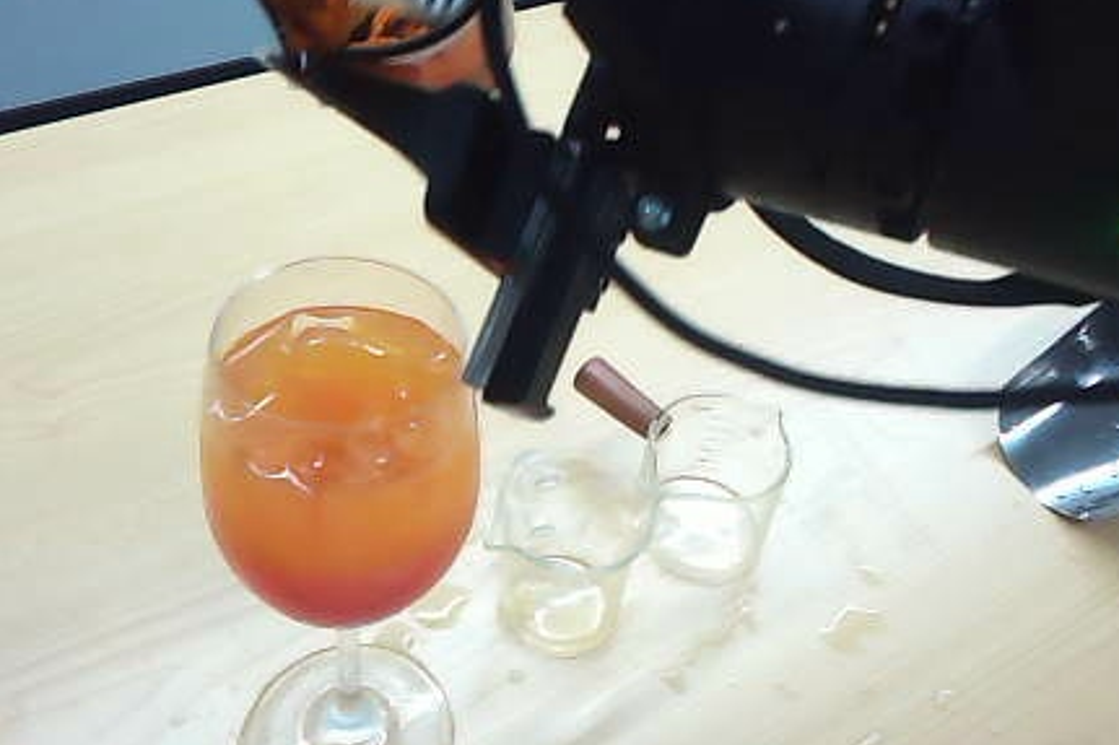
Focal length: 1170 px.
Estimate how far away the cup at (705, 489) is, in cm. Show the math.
Physical size ≈ 5.8 cm
Endpoints: (655, 489), (782, 489)
Size in the image = 782 - 655 = 127 px
Depth = focal length * physical size / size in the image = 1170 * 5.8 / 127 = 53.4 cm
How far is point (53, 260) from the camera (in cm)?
60.6
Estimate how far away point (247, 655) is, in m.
0.456
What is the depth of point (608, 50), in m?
0.205
